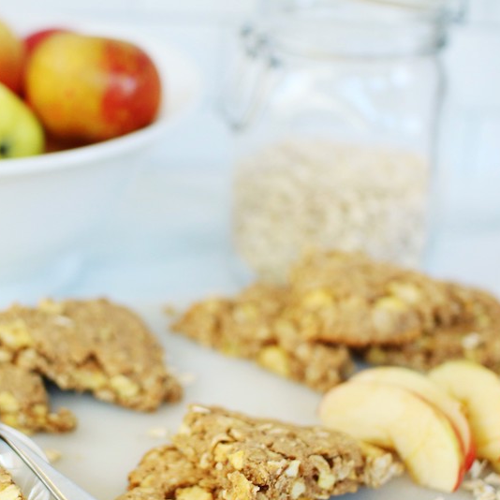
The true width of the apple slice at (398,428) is 2.9 centimetres.
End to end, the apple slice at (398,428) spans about 7.4 centimetres.
